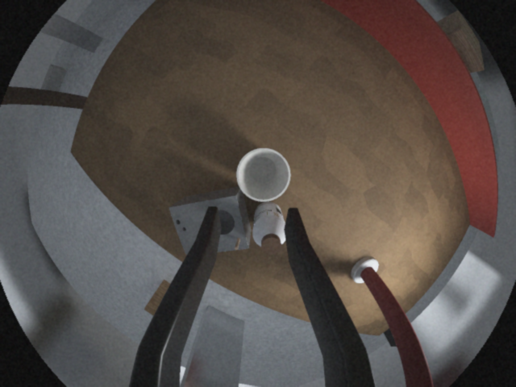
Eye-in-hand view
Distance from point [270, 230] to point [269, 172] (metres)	0.132 meters
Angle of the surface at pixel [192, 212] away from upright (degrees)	90 degrees
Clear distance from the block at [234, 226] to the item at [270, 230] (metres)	0.014 meters
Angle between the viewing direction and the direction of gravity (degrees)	14 degrees
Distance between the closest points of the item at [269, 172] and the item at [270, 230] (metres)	0.027 meters
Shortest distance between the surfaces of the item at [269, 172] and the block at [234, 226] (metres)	0.015 meters
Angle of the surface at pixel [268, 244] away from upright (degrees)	90 degrees
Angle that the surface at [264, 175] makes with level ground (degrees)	0 degrees
